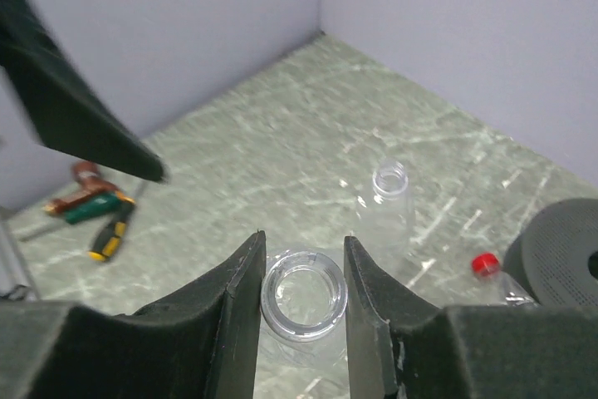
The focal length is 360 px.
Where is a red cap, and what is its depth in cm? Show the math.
Location: (485, 263)
Endpoints: (473, 269), (499, 260)
Size in pixels = √((499 − 473)² + (269 − 260)²) = 28 px
True size ≈ 3.4 cm
Distance from the camera = focal length × true size / size in pixels = 360 × 3.4 / 28 = 43.7 cm
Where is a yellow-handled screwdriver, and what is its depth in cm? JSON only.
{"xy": [111, 234], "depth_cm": 51.5}
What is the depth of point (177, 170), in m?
0.605
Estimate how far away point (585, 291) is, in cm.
39.4
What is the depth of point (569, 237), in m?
0.431
